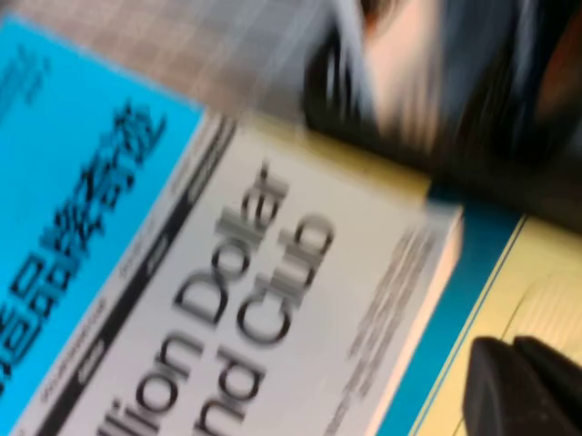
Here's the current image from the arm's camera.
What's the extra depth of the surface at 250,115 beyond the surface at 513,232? 13.0 cm
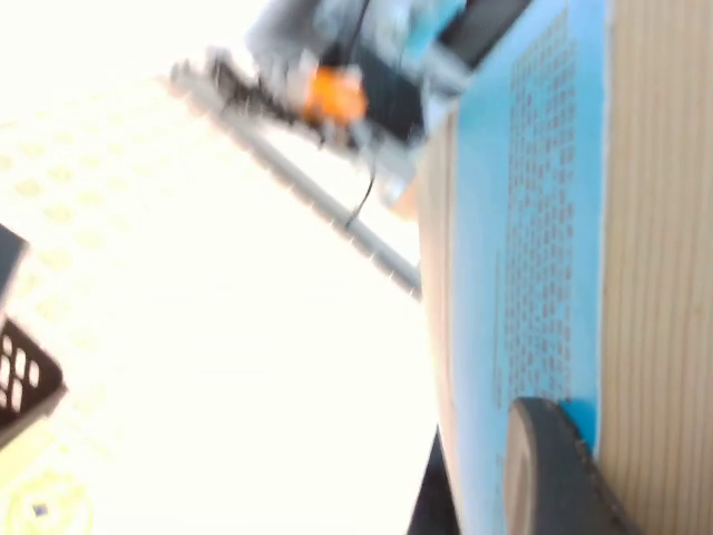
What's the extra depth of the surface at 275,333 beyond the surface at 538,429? 72.5 cm
